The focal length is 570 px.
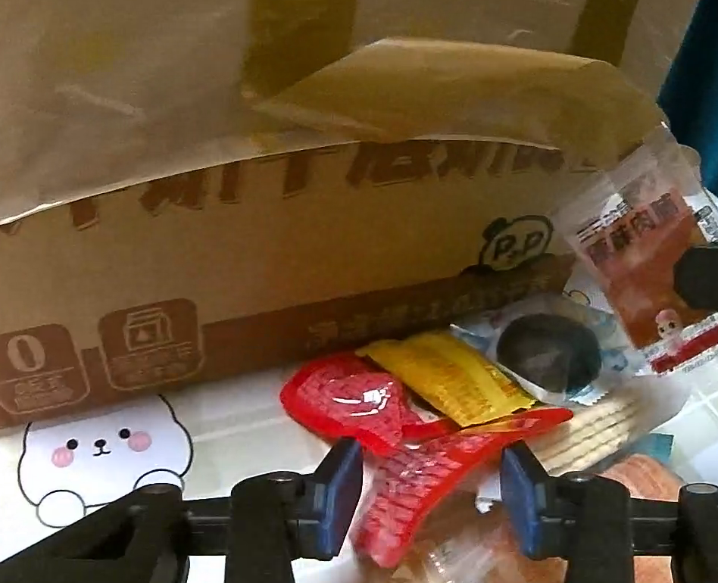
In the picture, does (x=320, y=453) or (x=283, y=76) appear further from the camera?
(x=320, y=453)

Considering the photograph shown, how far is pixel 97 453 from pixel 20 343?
59 millimetres

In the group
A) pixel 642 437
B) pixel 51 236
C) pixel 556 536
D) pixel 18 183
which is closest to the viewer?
pixel 556 536

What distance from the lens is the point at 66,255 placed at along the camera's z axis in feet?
0.522

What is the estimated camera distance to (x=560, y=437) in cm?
19.1

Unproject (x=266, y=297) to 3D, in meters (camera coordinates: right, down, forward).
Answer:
(-0.034, 0.002, 0.211)

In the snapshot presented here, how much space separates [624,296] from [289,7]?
13.9 cm

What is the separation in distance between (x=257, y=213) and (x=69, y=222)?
0.060 meters

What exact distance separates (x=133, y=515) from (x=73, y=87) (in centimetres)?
9.6

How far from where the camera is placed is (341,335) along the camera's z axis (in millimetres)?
247

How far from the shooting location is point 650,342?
6.92 inches

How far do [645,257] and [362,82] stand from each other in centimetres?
10.6

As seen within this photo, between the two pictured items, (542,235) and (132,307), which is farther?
(542,235)

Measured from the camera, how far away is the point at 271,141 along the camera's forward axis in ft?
0.505

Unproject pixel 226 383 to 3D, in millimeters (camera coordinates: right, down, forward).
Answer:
(-57, 38, 239)

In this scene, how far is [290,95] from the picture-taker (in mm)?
145

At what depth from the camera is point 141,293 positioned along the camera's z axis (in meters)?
0.184

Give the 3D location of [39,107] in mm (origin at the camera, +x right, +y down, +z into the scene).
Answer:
(-78, -44, 117)

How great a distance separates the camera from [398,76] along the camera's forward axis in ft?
0.489

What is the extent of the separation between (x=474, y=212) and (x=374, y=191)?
0.049 m

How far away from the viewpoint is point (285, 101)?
146mm

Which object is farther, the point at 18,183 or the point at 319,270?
the point at 319,270

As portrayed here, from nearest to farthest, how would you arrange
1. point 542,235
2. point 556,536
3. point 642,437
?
point 556,536
point 642,437
point 542,235
